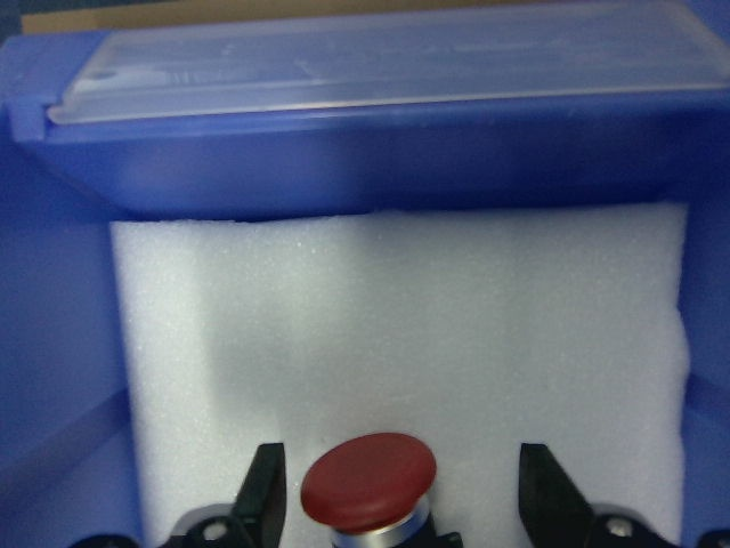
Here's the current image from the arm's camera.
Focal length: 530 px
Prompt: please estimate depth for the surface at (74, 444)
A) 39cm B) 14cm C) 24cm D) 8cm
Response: B

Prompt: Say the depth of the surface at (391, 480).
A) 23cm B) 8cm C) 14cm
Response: C

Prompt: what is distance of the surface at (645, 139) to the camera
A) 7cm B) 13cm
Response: B

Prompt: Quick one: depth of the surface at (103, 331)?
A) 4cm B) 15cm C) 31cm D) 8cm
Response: B

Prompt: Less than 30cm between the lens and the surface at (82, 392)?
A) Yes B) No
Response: A

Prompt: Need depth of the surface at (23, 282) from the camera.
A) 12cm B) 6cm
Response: A

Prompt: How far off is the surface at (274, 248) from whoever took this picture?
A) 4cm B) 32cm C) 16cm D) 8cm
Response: C

